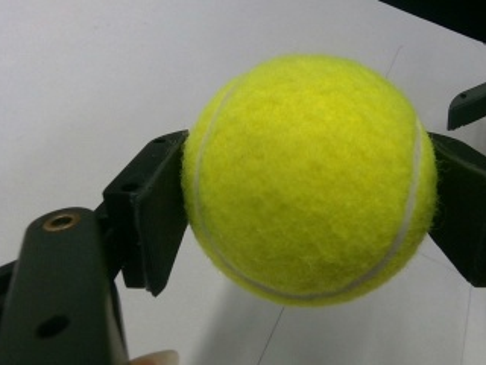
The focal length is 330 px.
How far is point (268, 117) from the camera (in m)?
0.08
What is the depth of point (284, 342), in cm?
15.7
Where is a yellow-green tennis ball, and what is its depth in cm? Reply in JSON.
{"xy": [309, 163], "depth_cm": 7.6}
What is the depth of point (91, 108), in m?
0.21
